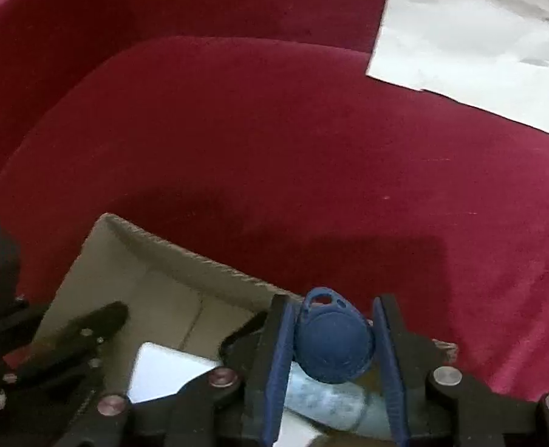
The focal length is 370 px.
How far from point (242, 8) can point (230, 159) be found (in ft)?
0.749

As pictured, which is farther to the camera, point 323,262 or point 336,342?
point 323,262

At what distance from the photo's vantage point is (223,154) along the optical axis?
12.43 inches

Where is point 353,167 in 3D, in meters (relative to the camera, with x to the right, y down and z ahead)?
(0.061, -0.043, 0.284)

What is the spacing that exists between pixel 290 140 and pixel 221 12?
24.3 cm

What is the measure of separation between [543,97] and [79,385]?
421mm

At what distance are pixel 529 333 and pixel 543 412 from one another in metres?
0.178

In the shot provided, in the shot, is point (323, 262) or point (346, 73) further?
point (346, 73)

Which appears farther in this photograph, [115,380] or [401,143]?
[401,143]

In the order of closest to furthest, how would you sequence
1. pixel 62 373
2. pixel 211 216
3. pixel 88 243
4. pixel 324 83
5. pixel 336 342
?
pixel 336 342
pixel 62 373
pixel 88 243
pixel 211 216
pixel 324 83

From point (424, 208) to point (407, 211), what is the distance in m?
0.013

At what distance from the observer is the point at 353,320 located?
113 mm

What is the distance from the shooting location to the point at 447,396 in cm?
6.7

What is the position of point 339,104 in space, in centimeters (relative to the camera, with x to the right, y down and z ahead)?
(5.7, -10.8, 32.3)

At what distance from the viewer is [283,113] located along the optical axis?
0.329 m

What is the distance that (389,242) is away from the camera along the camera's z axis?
0.811 ft

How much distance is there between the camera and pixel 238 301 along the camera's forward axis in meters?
0.227

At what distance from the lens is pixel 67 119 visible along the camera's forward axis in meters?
0.401

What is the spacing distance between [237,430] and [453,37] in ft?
1.174

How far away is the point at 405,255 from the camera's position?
240 millimetres

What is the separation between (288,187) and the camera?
0.286 metres

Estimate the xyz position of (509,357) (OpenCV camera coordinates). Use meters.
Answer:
(0.143, 0.087, 0.190)

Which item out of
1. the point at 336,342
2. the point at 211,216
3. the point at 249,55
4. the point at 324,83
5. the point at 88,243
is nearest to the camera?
the point at 336,342
